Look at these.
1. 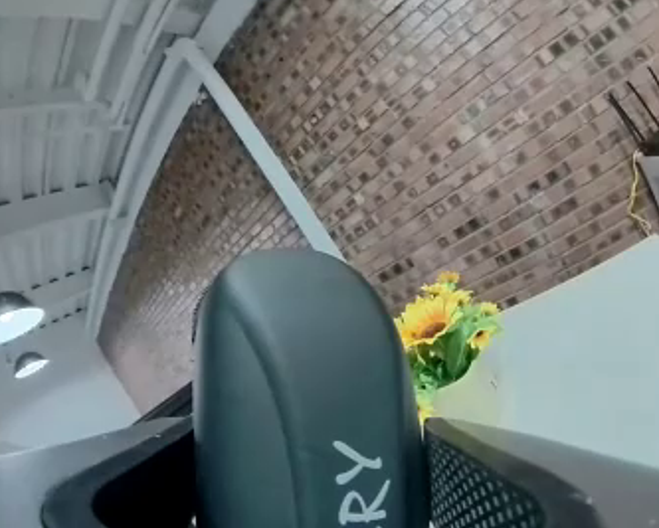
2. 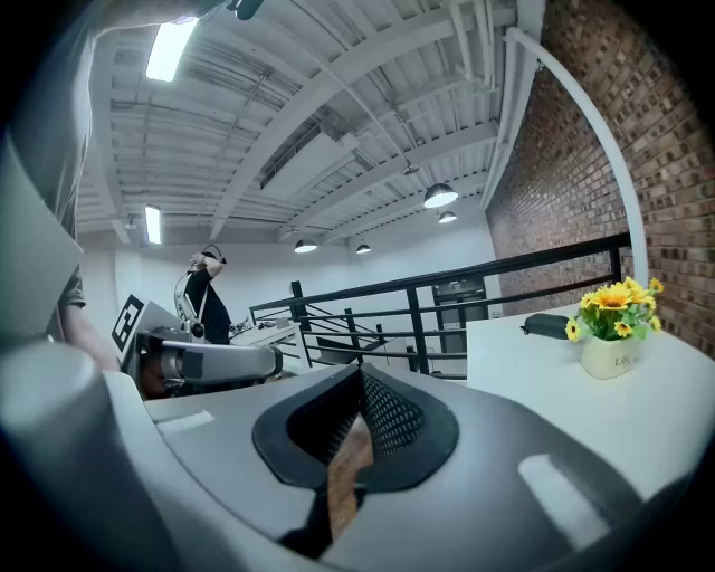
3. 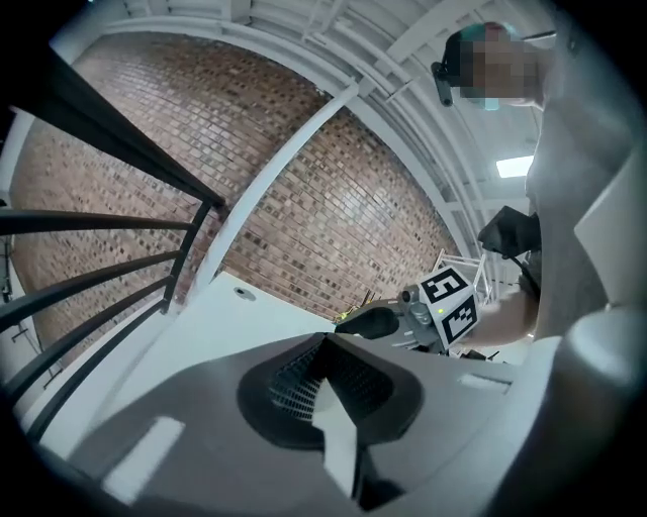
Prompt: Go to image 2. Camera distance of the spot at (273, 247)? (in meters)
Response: 4.32 meters

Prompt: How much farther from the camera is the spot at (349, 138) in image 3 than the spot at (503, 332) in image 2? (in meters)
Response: 0.70 meters

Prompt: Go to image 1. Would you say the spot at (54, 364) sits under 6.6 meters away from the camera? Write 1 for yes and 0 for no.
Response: 1

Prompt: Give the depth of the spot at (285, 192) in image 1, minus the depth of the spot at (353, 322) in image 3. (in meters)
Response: 1.08 meters

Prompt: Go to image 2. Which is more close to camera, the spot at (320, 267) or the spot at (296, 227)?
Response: the spot at (296, 227)

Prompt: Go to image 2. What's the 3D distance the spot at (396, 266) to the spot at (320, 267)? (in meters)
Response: 2.66 meters

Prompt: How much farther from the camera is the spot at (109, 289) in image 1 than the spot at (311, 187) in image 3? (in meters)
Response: 1.98 meters

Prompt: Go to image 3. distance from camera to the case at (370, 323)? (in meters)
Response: 0.24 meters

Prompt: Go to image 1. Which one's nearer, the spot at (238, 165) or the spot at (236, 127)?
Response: the spot at (236, 127)

